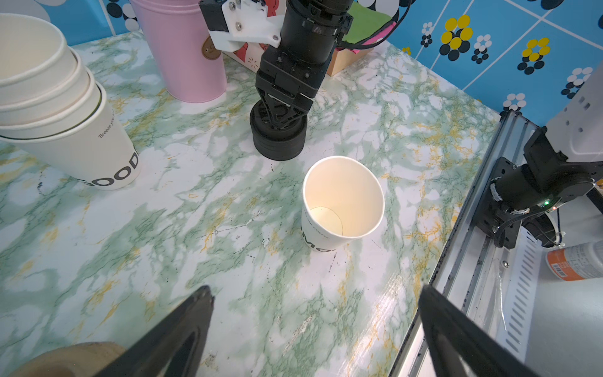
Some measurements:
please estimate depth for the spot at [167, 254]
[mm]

Roughly 255mm.

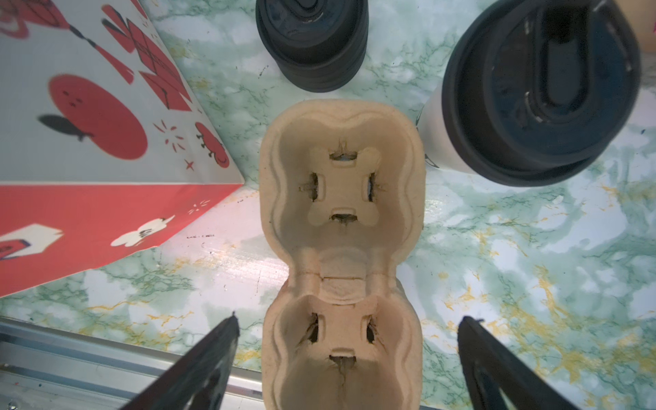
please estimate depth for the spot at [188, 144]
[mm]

Roughly 167mm.

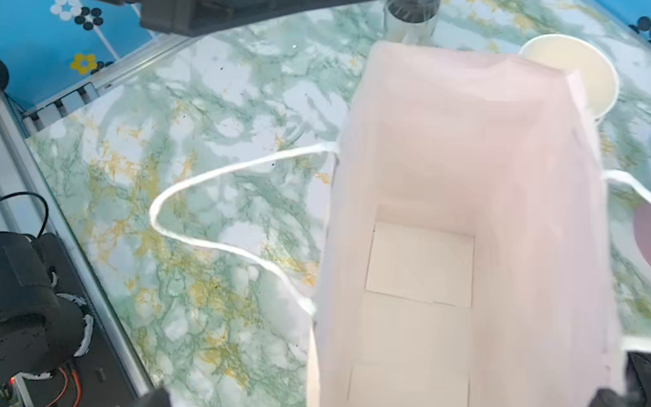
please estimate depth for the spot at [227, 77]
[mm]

Roughly 565mm.

